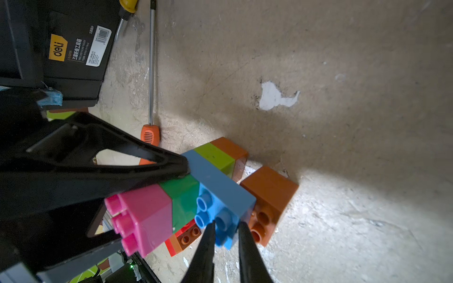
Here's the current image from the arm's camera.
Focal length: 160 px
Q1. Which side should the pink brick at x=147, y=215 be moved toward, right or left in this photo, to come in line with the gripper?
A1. right

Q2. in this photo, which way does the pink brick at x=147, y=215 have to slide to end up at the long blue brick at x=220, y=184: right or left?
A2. right

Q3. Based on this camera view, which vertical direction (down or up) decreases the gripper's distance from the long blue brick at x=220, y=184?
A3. up

